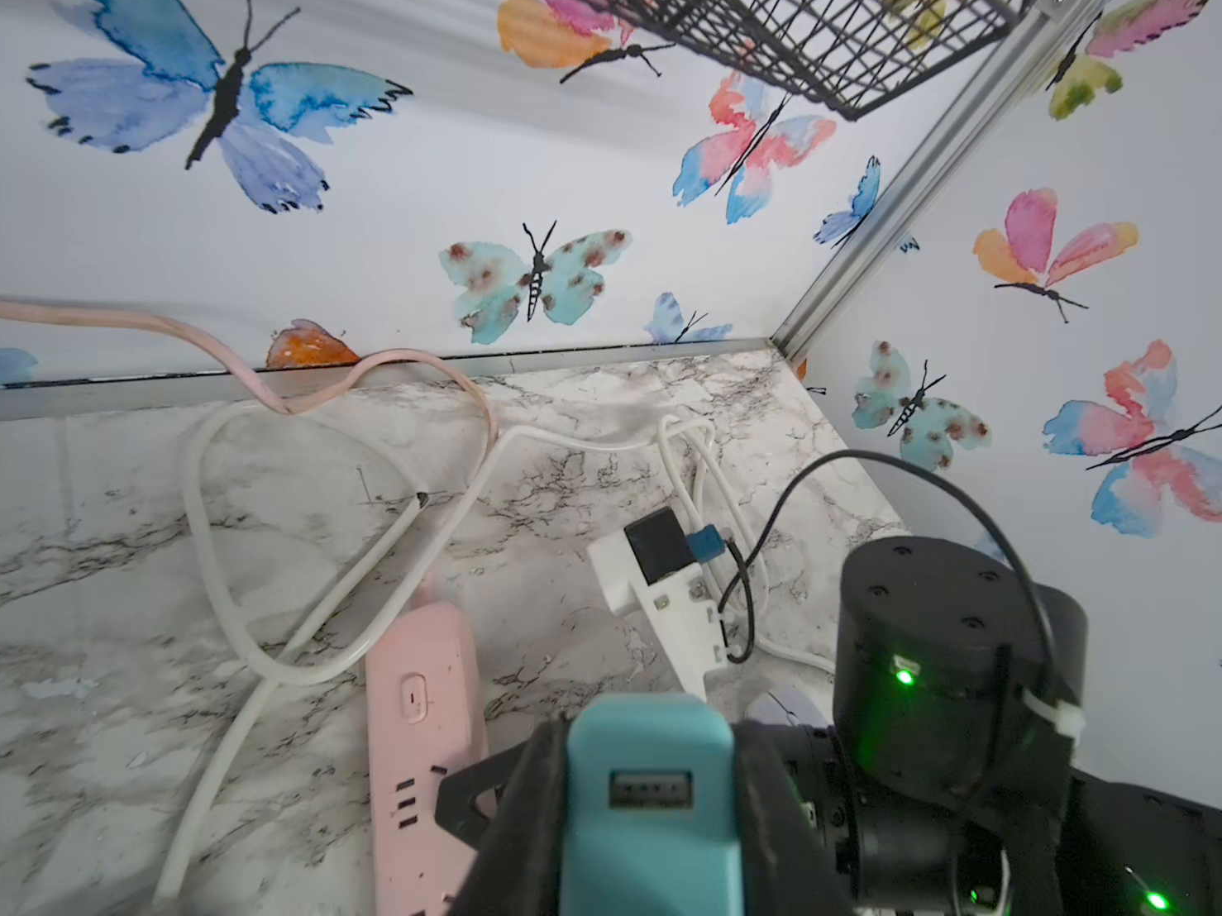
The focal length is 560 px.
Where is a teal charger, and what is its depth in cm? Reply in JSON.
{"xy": [651, 848], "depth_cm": 7.7}
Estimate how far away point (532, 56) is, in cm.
29.6
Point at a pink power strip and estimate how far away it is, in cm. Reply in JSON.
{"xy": [425, 690], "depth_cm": 25.1}
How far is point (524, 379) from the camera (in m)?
0.439
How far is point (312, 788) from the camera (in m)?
0.236
